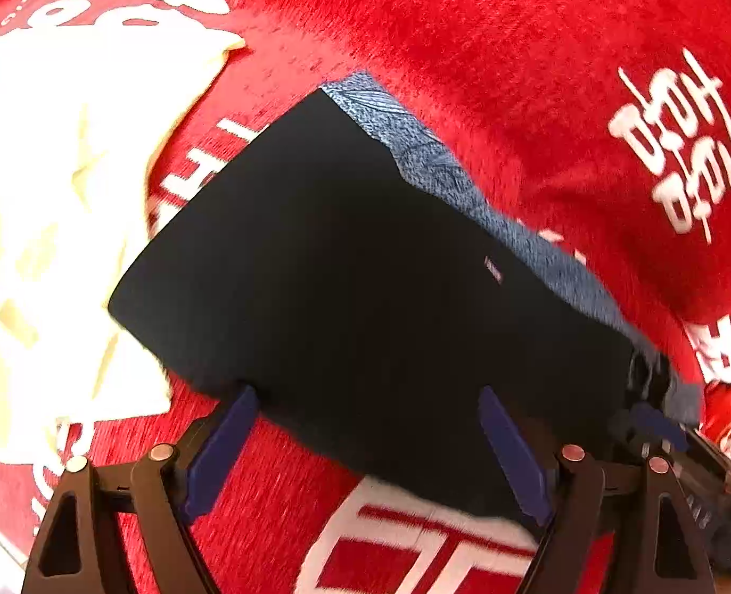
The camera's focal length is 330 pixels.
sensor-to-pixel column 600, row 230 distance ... 0.29 meters
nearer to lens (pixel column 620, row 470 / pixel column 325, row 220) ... pixel column 620, row 470
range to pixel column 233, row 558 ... 0.13 meters
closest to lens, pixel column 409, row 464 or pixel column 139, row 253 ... pixel column 139, row 253
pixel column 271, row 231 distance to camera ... 0.15 meters
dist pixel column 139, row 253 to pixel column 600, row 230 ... 0.41 meters
